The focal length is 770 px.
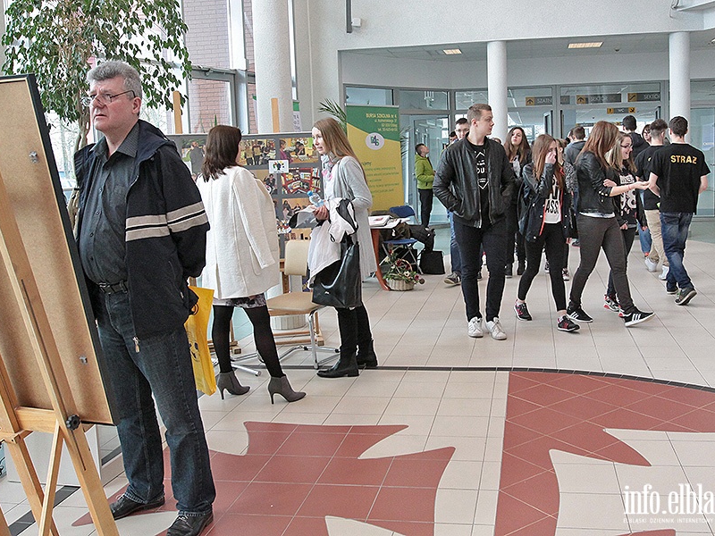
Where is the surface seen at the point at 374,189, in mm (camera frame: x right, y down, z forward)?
(236, -1056, 10428)

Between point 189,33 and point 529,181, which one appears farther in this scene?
point 189,33

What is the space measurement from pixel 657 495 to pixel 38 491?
2.35 meters

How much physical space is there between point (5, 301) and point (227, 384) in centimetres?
267

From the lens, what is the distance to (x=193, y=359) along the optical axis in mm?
3722

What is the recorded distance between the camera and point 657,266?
29.6 ft

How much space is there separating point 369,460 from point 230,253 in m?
1.46

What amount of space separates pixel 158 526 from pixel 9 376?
45.3 inches

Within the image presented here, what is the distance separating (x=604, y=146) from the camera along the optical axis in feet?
19.9

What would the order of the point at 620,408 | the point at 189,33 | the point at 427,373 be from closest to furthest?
the point at 620,408 → the point at 427,373 → the point at 189,33

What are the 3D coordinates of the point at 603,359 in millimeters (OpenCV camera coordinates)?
(1685, 627, 5274)

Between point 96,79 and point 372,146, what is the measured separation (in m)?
7.91

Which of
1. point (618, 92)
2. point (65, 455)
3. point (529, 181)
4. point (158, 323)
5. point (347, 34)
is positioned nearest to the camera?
point (158, 323)

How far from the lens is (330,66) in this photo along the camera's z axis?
40.9 feet

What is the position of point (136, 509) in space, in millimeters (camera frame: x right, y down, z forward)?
(-924, 1011, 3235)

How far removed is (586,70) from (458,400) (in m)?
11.8

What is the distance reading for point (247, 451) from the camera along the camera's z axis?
389cm

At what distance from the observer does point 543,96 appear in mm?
15100

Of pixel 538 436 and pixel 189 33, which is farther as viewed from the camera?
pixel 189 33

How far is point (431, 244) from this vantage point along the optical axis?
954cm

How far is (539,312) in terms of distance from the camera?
22.9 ft

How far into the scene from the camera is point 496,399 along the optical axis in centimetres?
449
